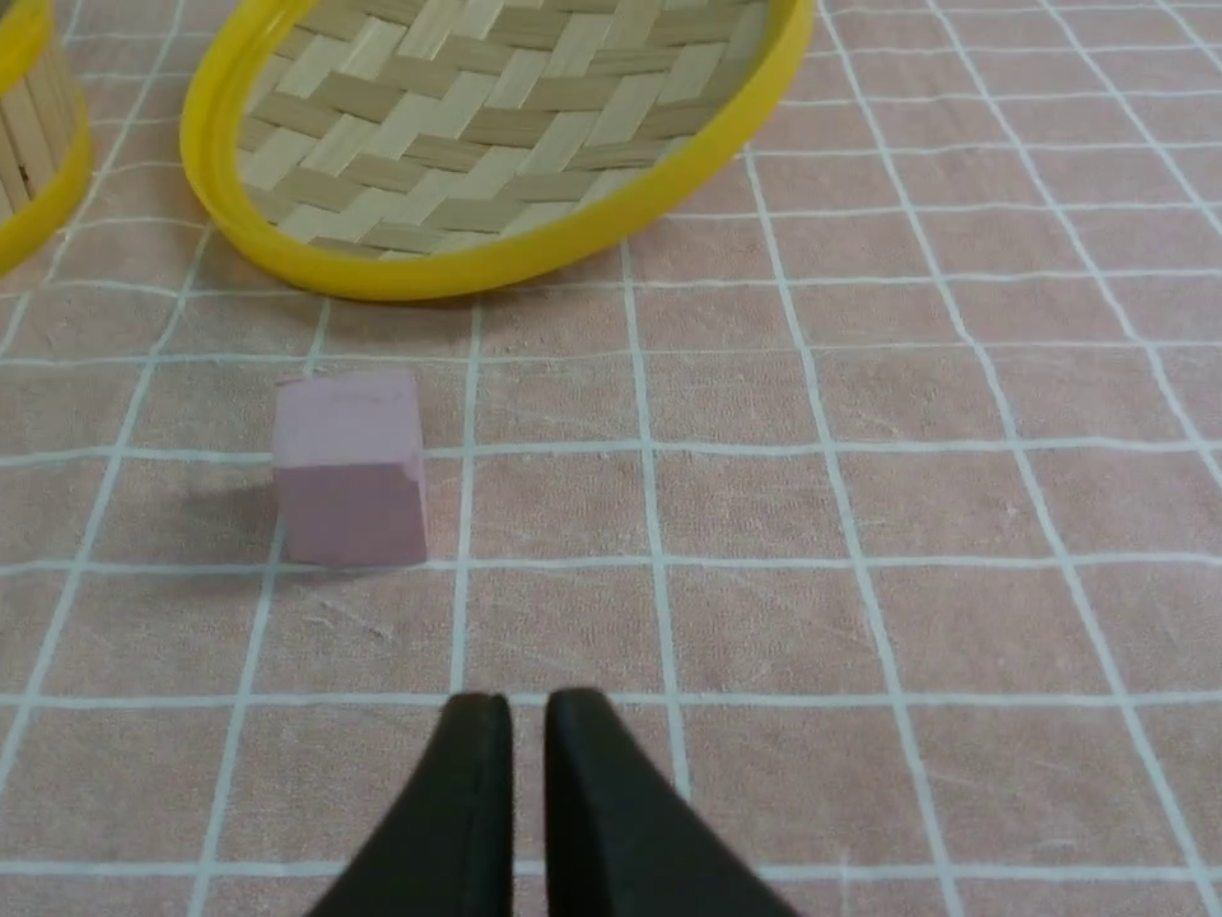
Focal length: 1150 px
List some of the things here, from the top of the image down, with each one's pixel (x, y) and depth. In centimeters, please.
- yellow-rimmed woven basket: [362, 149], 41.4 cm
- pink cube: [348, 454], 26.4 cm

